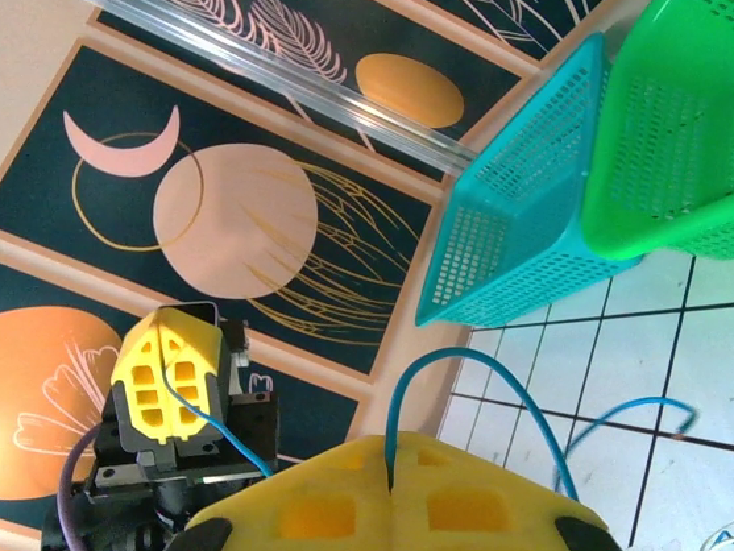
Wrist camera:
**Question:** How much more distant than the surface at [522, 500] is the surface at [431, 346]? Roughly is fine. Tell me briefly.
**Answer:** Close to 798 mm.

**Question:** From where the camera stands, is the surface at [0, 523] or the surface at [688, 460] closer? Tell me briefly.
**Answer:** It's the surface at [688, 460].

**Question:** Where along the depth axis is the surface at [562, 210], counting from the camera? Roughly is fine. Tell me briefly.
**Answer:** Roughly 662 mm from the viewpoint.

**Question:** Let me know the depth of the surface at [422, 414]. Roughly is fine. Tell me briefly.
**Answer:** Around 841 mm.

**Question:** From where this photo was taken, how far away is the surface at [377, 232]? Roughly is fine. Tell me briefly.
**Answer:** 872 mm, roughly.

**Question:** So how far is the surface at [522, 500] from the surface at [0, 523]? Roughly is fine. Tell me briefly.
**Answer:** Around 868 mm.

